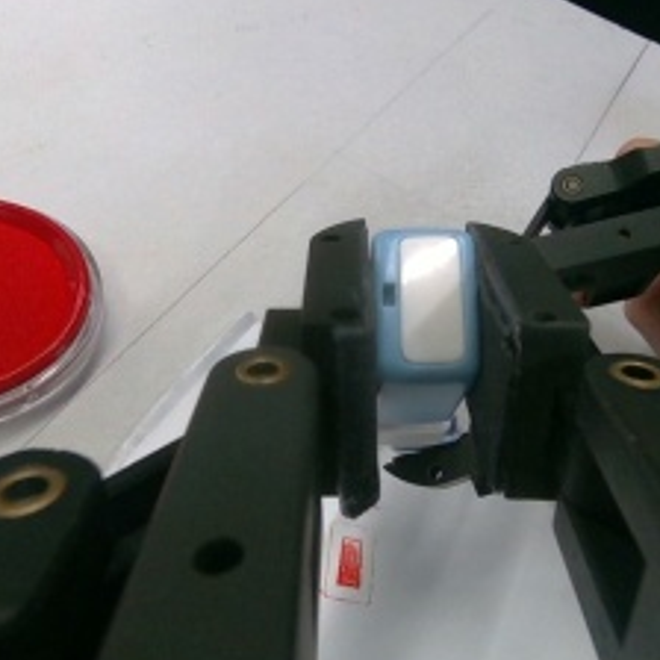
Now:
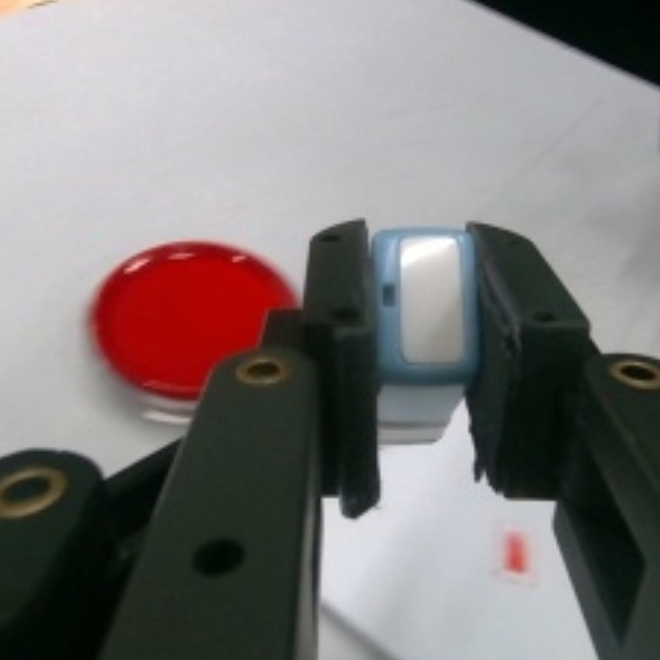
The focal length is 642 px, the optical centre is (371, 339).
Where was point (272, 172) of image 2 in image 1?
[81, 103]
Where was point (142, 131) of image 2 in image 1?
out of view
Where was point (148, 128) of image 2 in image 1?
out of view
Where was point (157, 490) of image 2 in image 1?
on the gripper
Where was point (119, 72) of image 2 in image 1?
out of view
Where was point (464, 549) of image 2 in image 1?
hidden
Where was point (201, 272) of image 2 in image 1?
out of view
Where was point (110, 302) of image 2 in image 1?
out of view
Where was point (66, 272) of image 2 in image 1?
out of view
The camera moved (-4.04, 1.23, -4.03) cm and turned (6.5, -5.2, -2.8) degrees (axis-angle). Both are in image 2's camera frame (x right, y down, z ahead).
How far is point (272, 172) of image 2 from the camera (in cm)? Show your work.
Same point in image 1: (81, 103)
Lens distortion: small
With the camera's turn undone = (81, 103) rotated by (-6.5, 5.2, 2.8) degrees = (166, 178)
Parallax in x = 166 - 272 = -106 px
Pixels from centre = 166 - 371 = -205 px
Depth = (focal length * move right - pixels from centre * move ahead) / parallax = (642 * (-4.04) - (-205) * (-4.03)) / (-106) = (-2593.68 - 826.15) / (-106) = -3419.83 / (-106) = 32.3 cm
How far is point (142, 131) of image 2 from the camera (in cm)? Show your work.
Same point in image 1: out of view, so can't triangulate
Depth: about 32.1 cm
